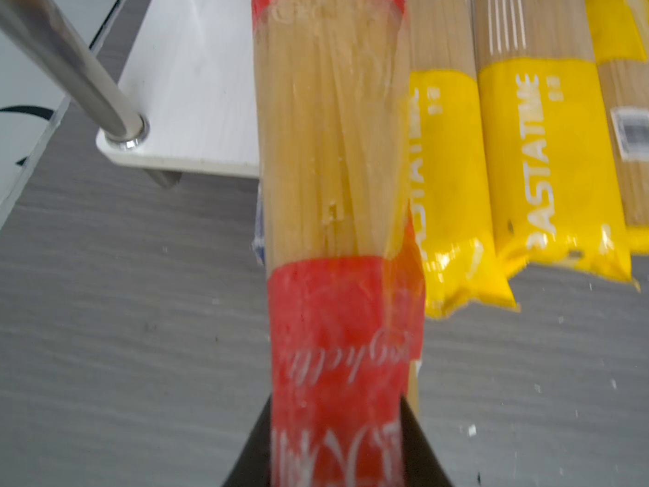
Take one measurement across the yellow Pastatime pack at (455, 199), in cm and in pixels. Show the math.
Actual size ~ 14.7 cm
Opposite edges: (437, 70), (469, 300)
Apparent size = sqrt((469 - 437)**2 + (300 - 70)**2) = 232 px
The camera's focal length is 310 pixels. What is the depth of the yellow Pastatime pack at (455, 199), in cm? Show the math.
Distance = focal length * actual size / apparent size = 310 * 14.7 / 232 = 19.6 cm
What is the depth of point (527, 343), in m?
0.249
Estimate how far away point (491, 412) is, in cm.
23.0
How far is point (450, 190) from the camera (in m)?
0.186
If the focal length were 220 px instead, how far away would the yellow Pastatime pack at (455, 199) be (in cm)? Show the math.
Distance = focal length * actual size / apparent size = 220 * 14.7 / 232 = 13.9 cm
